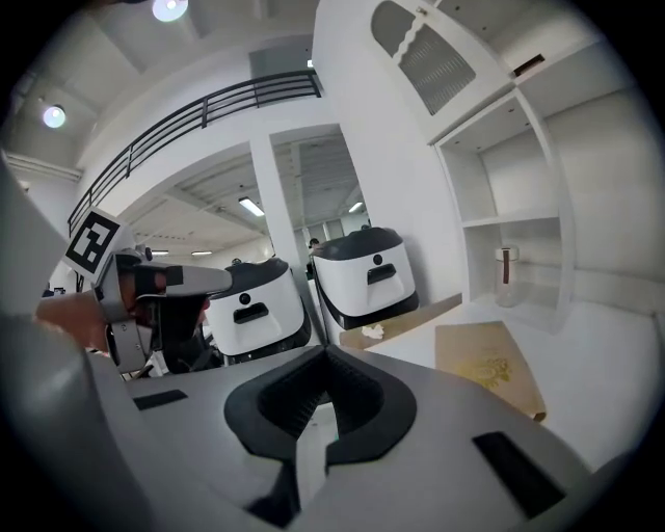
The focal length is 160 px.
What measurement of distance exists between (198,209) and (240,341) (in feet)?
9.32

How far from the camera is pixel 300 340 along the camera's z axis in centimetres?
76.4

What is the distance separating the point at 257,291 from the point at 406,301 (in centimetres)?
77.0

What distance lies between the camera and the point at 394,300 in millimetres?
765

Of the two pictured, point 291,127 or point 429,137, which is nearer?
point 429,137

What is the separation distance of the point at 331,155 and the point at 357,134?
141.1cm

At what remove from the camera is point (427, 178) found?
647mm

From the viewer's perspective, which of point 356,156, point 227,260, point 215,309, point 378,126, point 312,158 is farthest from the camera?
point 227,260

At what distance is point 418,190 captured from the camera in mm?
744

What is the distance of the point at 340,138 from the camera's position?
67.19 inches

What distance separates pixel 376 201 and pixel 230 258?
5.60 metres

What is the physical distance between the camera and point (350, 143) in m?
1.30

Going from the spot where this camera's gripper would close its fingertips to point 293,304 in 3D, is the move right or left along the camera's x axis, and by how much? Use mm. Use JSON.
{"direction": "left", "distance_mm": 184}

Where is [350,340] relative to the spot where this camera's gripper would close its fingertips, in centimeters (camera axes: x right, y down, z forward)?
(8.6, 22.2, 45.2)

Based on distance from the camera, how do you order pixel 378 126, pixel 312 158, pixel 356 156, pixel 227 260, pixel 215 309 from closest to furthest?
pixel 215 309 < pixel 378 126 < pixel 356 156 < pixel 312 158 < pixel 227 260

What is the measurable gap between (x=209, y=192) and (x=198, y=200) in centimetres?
26.4

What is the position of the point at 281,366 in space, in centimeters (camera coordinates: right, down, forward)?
(-2.8, 5.6, 7.9)

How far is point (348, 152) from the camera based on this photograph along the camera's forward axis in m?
2.30

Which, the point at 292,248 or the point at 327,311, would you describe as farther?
the point at 292,248

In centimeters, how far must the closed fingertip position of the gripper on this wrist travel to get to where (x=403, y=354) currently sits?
31.0

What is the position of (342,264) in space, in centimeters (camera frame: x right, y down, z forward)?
(6.0, -1.5, 74.9)

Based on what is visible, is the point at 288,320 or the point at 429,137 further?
the point at 288,320

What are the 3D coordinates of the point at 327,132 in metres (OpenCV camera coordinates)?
(-0.022, -1.566, 1.482)

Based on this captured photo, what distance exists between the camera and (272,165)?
1339 mm

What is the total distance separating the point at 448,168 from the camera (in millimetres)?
333

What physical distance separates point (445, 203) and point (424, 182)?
0.17 metres

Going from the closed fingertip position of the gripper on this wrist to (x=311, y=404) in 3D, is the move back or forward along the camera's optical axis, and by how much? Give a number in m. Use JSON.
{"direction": "back", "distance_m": 0.022}
